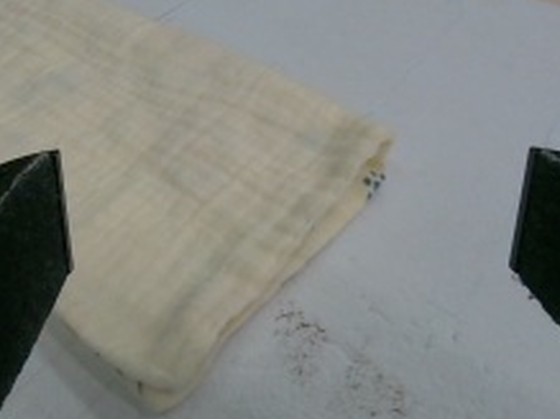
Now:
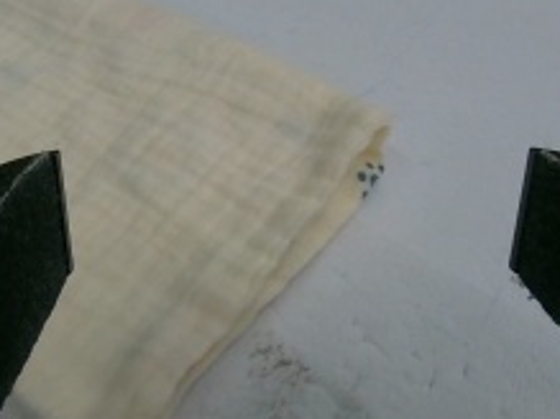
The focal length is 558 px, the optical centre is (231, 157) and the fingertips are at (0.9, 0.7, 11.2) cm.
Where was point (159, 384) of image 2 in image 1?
[206, 330]
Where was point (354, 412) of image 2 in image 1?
[364, 365]
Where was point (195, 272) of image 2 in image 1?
[230, 248]
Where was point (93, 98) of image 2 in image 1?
[134, 106]
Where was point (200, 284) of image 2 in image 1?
[235, 257]
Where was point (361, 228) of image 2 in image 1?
[367, 223]
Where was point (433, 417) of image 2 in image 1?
[429, 371]
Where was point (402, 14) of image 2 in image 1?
[398, 52]
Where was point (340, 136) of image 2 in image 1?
[353, 145]
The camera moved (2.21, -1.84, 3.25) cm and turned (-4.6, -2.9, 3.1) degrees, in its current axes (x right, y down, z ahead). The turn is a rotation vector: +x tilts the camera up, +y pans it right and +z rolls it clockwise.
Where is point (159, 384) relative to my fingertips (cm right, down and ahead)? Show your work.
Match in image 1: (206, 330)
Lens distortion: small
With the camera's turn undone = (206, 330) rotated by (4.6, 2.9, -3.1) degrees = (242, 282)
Parallax in y = 282 - 384 = -102 px
Pixels from centre = 282 - 157 = 125 px
Depth = (focal length * move down - pixels from centre * move ahead) / parallax = (558 * (-1.84) - 125 * 3.25) / (-102) = (-1026.72 - 406.25) / (-102) = -1432.97 / (-102) = 14.0 cm
Right of the camera = (x - centre x) * depth / focal length = (159 - 231) * 14.0 / 558 = -1.8 cm
Down from the camera = (y - centre y) * depth / focal length = (384 - 157) * 14.0 / 558 = 5.7 cm
Offset = (right, down, depth) - fingertips = (-1.8, 5.7, 14.0) - (0.9, 0.7, 11.2) = (-2.7, 5.0, 2.8) cm
Is that point where the fingertips would close? no
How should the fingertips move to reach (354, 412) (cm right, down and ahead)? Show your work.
Match in image 1: (364, 365)
Lens distortion: small
With the camera's turn undone = (364, 365) rotated by (4.6, 2.9, -3.1) degrees = (400, 310)
Parallax in y = 310 - 412 = -102 px
Pixels from centre = 310 - 157 = 153 px
Depth = (focal length * move down - pixels from centre * move ahead) / parallax = (558 * (-1.84) - 153 * 3.25) / (-102) = (-1026.72 - 497.25) / (-102) = -1523.97 / (-102) = 14.9 cm
Right of the camera = (x - centre x) * depth / focal length = (354 - 231) * 14.9 / 558 = 3.3 cm
Down from the camera = (y - centre y) * depth / focal length = (412 - 157) * 14.9 / 558 = 6.8 cm
Offset = (right, down, depth) - fingertips = (3.3, 6.8, 14.9) - (0.9, 0.7, 11.2) = (2.4, 6.1, 3.7) cm
Is that point where the fingertips would close? no
